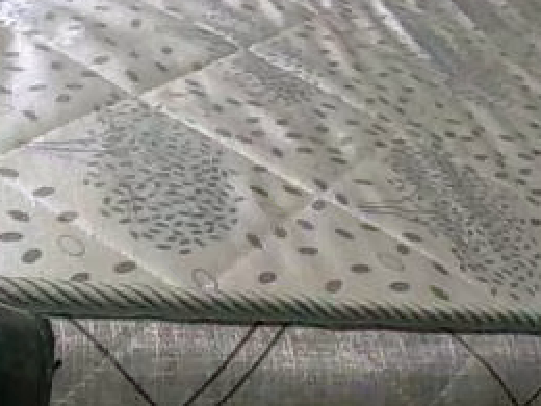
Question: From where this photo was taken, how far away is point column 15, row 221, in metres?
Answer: 0.29 m

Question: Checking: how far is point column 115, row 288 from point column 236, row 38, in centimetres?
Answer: 23 cm

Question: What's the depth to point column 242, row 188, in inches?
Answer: 14 in

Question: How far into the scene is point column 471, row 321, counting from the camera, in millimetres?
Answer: 323 mm

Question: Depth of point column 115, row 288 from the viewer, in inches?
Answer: 11 in

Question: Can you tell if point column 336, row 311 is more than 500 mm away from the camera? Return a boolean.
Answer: false

